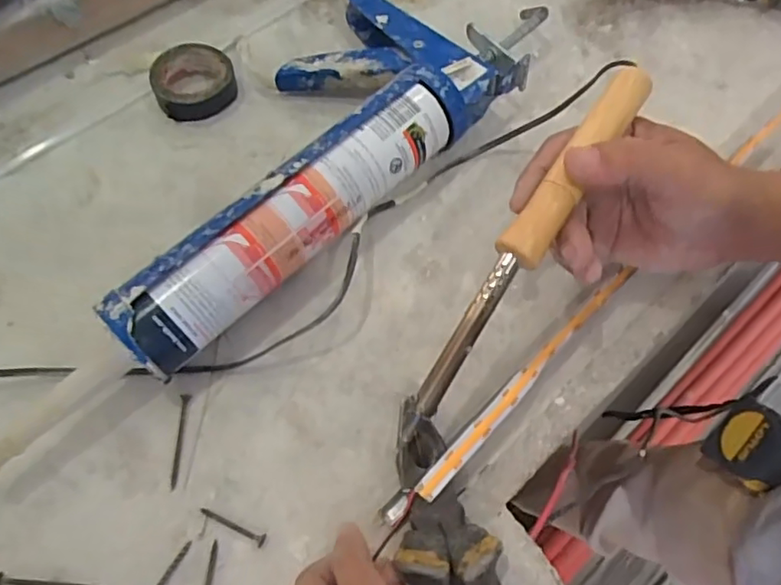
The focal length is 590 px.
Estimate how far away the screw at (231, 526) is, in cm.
29.5
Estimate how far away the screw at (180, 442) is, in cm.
31.0
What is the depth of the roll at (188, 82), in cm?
39.8
